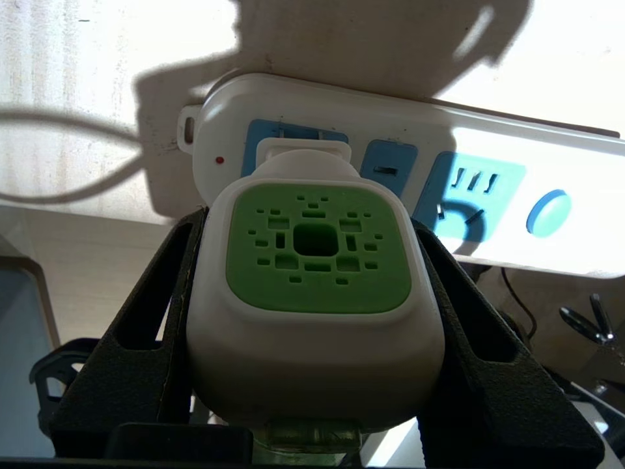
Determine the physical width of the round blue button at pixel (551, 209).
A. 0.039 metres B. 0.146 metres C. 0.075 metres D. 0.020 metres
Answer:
D
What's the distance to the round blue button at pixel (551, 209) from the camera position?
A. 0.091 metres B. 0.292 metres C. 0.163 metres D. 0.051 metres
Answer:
C
